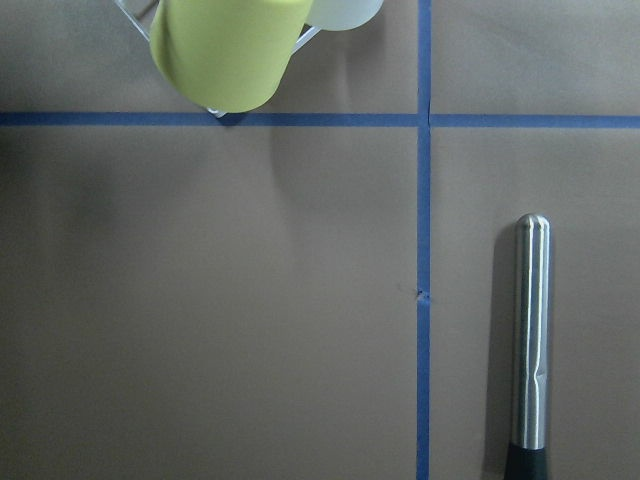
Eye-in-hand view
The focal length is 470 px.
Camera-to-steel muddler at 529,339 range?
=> Around 34.8 centimetres.
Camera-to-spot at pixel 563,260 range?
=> Around 36.1 centimetres.
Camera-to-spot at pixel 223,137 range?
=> Around 34.7 centimetres.
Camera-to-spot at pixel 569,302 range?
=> Around 36.3 centimetres.
